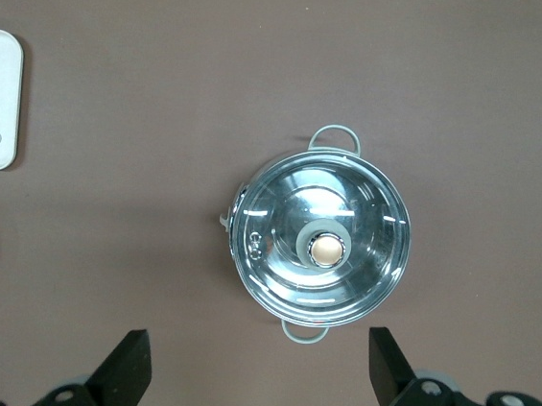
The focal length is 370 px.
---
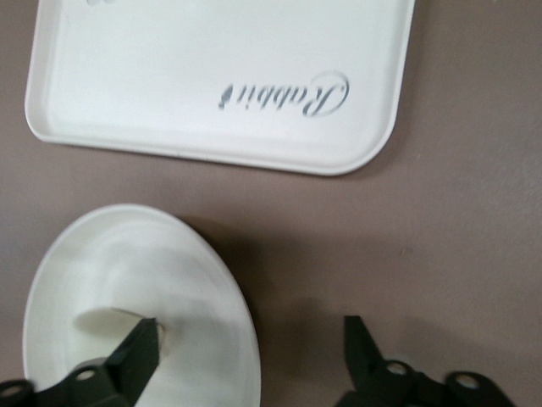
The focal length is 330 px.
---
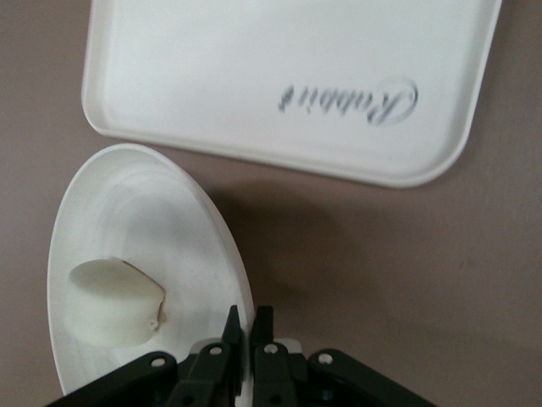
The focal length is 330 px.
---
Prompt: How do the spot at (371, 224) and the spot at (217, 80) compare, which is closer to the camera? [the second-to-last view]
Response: The spot at (371, 224)

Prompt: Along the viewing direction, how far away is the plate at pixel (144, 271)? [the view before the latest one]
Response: 22.0 cm

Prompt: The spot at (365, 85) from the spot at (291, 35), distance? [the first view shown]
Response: 14.5 cm

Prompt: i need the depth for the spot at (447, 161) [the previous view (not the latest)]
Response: 17.1 cm

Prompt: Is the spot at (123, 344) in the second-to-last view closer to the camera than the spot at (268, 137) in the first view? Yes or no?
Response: Yes

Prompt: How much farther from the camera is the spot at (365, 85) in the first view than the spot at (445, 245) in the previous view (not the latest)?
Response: 43.4 cm

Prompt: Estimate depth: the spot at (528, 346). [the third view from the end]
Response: 64.6 cm

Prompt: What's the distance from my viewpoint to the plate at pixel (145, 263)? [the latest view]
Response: 21.1 cm

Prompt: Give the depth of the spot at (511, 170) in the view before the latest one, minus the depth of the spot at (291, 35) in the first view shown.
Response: -43.6 cm

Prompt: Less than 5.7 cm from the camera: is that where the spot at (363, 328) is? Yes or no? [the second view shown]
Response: No

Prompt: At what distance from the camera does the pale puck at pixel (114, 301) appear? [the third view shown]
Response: 19.2 cm

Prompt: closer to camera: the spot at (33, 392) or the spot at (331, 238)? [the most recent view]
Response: The spot at (331, 238)

